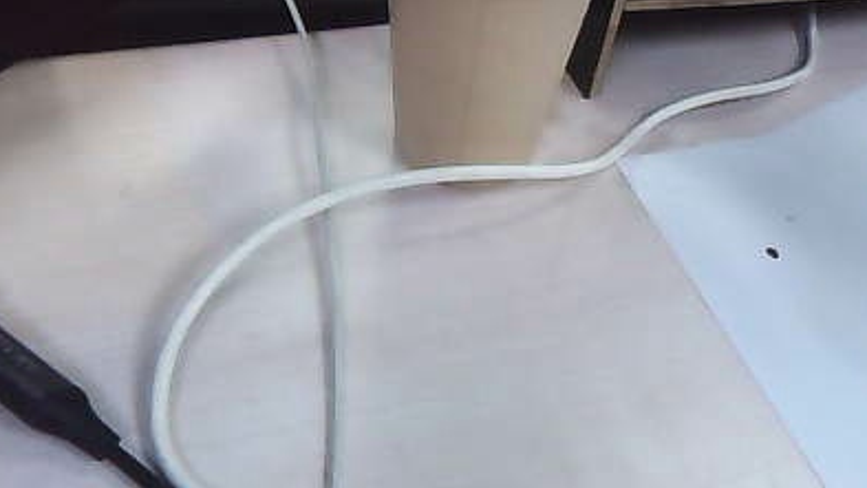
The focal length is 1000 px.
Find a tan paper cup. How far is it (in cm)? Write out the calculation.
Location: (482, 43)
Edge pixels: (391, 8), (585, 8)
Apparent size = 585 - 391 = 194 px
Physical size ≈ 6.3 cm
Distance from the camera = focal length · physical size / apparent size = 1000 · 6.3 / 194 = 32.5 cm
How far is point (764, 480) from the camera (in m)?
0.311
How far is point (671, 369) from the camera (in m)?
0.332
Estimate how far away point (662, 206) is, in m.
0.382
